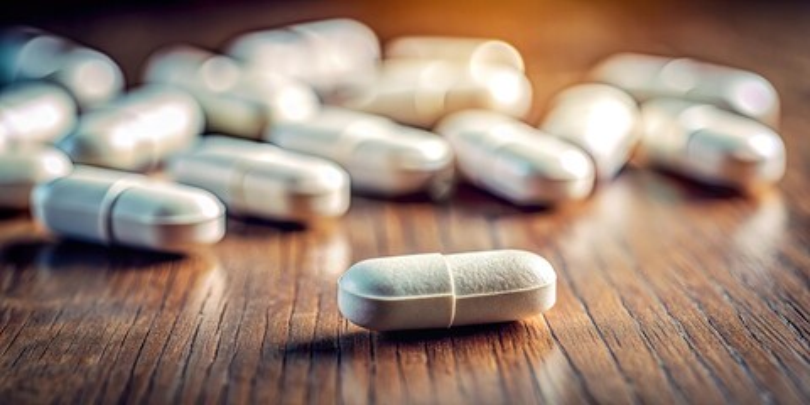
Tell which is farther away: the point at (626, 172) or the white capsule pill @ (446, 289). The point at (626, 172).
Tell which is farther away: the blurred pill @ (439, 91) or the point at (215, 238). The blurred pill @ (439, 91).
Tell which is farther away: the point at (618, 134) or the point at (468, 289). The point at (618, 134).
